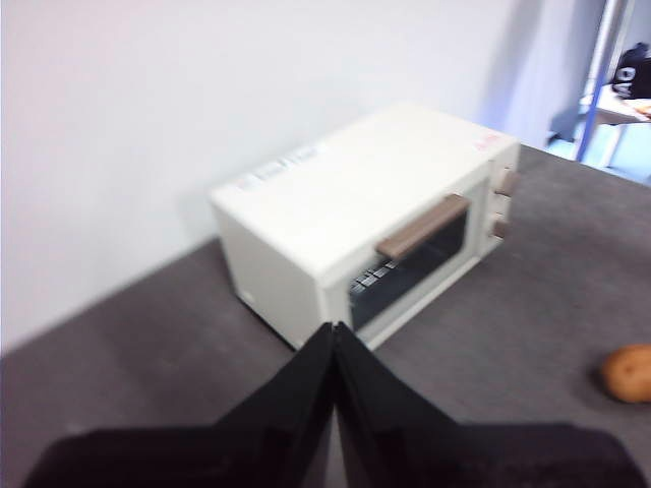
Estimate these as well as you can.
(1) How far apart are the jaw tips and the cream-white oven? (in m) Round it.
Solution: ~0.37 m.
